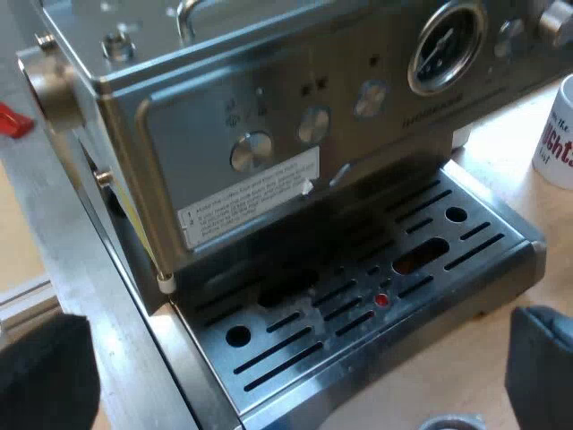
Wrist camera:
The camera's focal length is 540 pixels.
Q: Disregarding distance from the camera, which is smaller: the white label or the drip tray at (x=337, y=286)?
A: The white label
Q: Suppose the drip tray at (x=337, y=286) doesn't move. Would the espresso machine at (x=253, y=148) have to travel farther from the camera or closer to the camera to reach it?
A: Farther
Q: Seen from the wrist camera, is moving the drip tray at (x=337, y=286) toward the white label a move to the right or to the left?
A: Left
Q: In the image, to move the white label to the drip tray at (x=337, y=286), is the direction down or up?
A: Down
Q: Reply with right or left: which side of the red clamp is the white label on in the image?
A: Right
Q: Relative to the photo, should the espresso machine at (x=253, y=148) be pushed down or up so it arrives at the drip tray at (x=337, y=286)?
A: Down
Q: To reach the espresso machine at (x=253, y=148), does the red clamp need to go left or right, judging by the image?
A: Right
